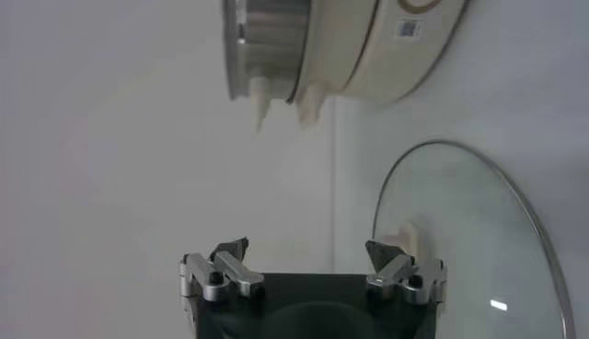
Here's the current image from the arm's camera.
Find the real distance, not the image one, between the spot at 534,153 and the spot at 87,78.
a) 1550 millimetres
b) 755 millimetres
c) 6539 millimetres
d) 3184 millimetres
b) 755 millimetres
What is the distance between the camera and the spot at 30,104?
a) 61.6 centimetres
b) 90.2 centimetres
a) 61.6 centimetres
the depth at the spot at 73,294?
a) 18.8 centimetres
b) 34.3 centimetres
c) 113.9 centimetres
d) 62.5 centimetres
d) 62.5 centimetres
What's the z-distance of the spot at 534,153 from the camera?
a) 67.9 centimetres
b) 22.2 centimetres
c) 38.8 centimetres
b) 22.2 centimetres
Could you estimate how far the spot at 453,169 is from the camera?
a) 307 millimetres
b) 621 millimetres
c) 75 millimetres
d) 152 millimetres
a) 307 millimetres
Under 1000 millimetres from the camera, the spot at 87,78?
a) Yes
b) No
a) Yes
